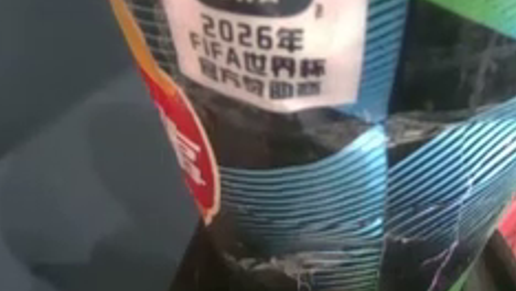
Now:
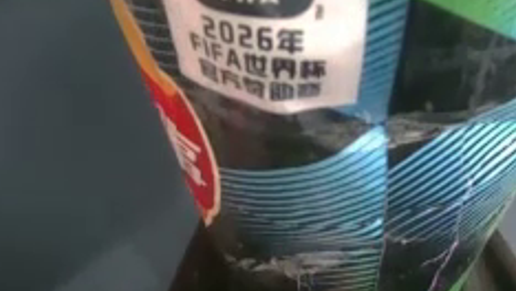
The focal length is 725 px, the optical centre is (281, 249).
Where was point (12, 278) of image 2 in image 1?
out of view
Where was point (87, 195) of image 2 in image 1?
[35, 62]
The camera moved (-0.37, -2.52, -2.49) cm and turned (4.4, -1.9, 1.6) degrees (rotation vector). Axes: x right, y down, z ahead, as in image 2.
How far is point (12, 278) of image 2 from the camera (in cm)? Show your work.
Match in image 1: out of view, so can't triangulate
Depth ≈ 29.4 cm
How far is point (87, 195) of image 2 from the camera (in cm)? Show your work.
Match in image 1: (35, 62)
Lens distortion: small
Without the rotation = (35, 62) rotated by (-4.4, 1.9, -1.6) degrees = (61, 128)
Disparity in y = 128 - 195 = -67 px
Pixels from centre = 128 - 249 = -121 px
Depth = (focal length × move down - pixels from centre × move ahead) / disparity = (725 × (-2.52) - (-121) × (-2.49)) / (-67) = (-1827 - 301.29) / (-67) = -2128.29 / (-67) = 31.8 cm
